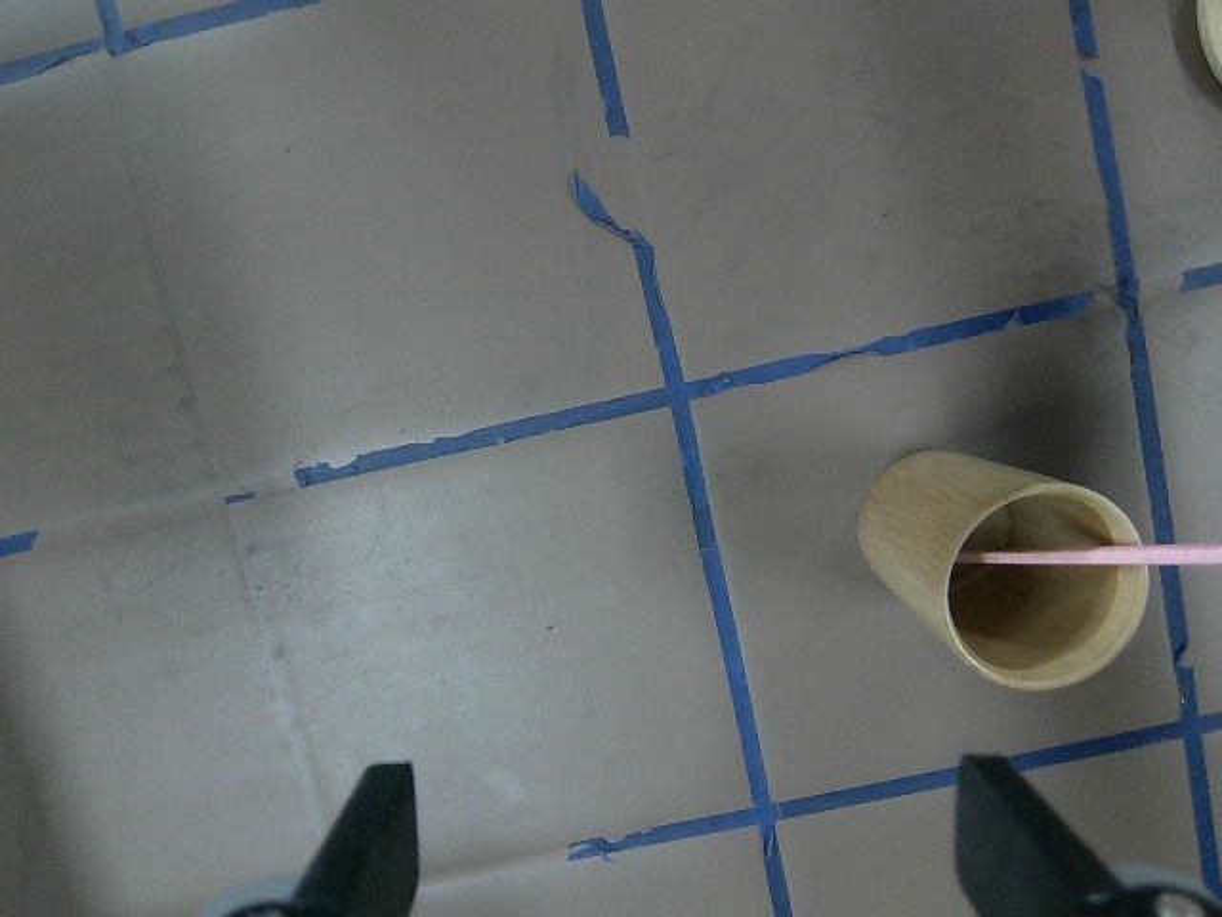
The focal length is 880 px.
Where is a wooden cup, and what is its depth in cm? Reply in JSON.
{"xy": [1003, 593], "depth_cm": 43.5}
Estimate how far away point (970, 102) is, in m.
0.445
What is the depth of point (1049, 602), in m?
0.398
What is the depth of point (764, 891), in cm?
49.7
